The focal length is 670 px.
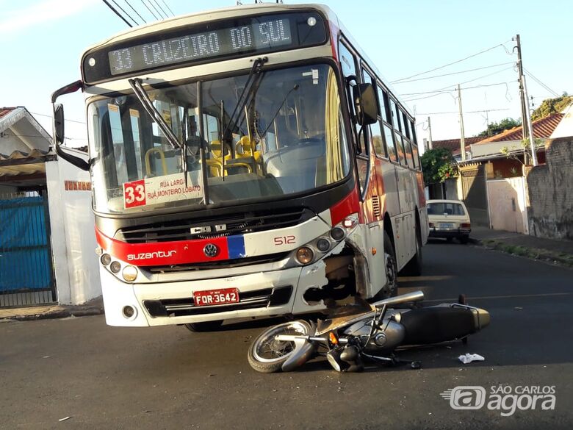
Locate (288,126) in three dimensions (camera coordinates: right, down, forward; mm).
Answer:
(18, -852, 6426)

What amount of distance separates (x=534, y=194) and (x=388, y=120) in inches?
539

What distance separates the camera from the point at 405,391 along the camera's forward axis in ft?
17.5

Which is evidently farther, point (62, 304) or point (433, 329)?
point (62, 304)

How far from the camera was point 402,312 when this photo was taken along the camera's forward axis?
643cm

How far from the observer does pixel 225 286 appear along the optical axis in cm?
629

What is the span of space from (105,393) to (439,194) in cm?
3734

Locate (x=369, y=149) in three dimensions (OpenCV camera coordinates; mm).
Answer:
(941, -745, 7637)

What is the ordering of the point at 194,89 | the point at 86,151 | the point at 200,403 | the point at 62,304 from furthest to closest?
the point at 86,151 > the point at 62,304 > the point at 194,89 > the point at 200,403

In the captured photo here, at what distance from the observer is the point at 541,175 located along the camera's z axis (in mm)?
21641

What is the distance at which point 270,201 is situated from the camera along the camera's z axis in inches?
246

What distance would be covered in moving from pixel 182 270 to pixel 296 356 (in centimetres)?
138

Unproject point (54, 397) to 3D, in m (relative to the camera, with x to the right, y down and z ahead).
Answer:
(-2.14, 1.68, 6.20)

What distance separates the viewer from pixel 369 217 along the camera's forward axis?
7008 millimetres

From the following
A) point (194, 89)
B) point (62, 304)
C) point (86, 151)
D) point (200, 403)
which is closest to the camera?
point (200, 403)

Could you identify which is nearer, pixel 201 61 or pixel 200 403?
pixel 200 403

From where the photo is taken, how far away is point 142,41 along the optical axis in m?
6.88

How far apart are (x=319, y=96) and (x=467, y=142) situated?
195 feet

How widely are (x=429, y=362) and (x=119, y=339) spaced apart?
4514 mm

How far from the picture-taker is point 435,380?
558cm

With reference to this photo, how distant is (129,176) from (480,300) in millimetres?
5631

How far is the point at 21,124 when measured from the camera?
2083cm

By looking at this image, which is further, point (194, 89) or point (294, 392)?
point (194, 89)
